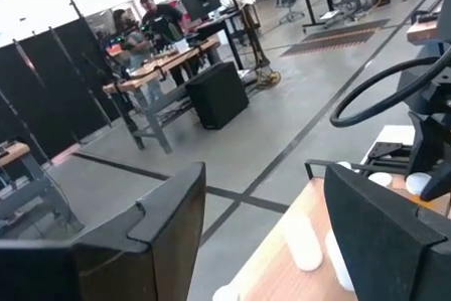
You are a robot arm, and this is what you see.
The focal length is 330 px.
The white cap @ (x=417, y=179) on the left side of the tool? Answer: No
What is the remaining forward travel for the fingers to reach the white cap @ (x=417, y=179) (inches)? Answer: 8.2 in
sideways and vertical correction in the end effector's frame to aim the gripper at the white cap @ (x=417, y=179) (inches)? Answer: 7.0 in right, 4.7 in down
